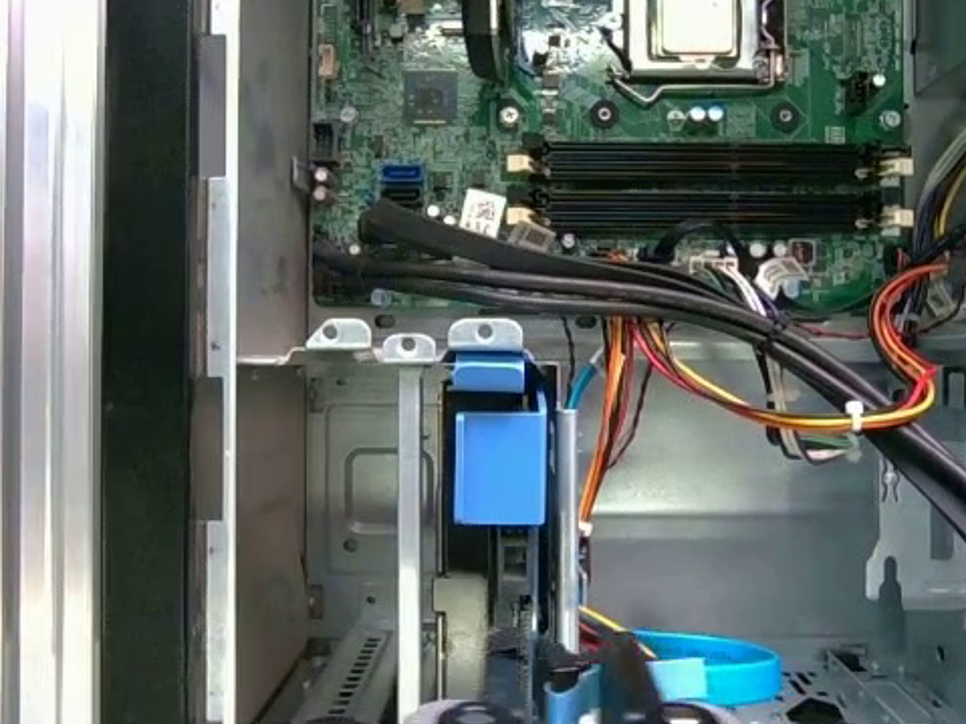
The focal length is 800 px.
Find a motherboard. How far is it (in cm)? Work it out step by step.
Pixel: (585, 53)
Edges: (313, 80), (902, 80)
Apparent span = 902 − 313 = 589 px
True span ≈ 24.4 cm
Depth = focal length × true span / apparent span = 800 × 24.4 / 589 = 33.1 cm
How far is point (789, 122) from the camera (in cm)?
32.7
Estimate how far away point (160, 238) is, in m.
0.17
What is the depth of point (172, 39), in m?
0.17
